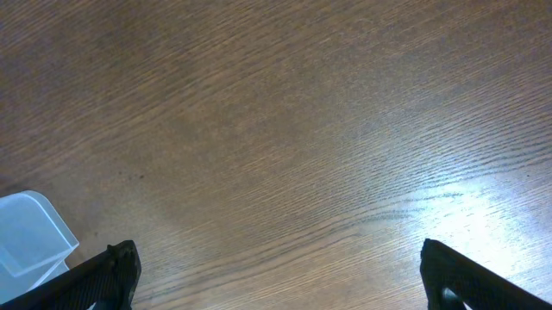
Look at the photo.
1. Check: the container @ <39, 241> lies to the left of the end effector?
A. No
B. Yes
B
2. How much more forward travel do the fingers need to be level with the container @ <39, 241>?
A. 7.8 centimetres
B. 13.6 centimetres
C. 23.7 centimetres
B
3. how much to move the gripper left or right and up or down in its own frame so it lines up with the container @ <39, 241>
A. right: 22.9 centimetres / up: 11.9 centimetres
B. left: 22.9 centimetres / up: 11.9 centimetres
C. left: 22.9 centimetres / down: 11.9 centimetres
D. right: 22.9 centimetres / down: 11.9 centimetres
C
